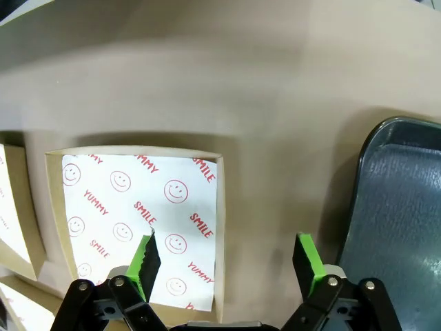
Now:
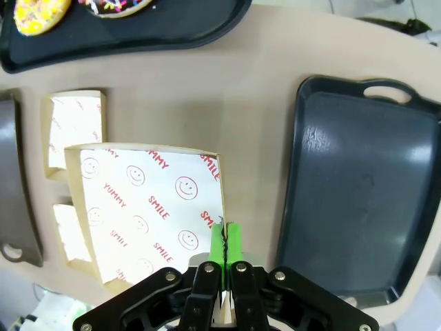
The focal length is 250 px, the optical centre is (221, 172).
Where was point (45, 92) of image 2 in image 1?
out of view
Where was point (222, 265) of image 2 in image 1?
on the gripper
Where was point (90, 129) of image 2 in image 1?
hidden
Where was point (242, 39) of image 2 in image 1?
[243, 33]
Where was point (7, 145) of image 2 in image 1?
out of view
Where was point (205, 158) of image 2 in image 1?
moved
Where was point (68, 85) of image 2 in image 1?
out of view
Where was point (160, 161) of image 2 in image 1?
moved
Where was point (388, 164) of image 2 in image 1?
out of view
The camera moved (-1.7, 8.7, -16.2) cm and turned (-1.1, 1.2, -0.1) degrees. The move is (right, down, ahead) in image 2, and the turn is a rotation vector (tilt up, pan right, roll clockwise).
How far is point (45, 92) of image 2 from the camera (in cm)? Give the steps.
Same point in image 1: out of view, so can't triangulate
Estimated depth ≈ 34.8 cm
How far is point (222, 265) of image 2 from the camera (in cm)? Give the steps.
Same point in image 1: it moves with the camera, so can't triangulate
Estimated depth ≈ 12.3 cm
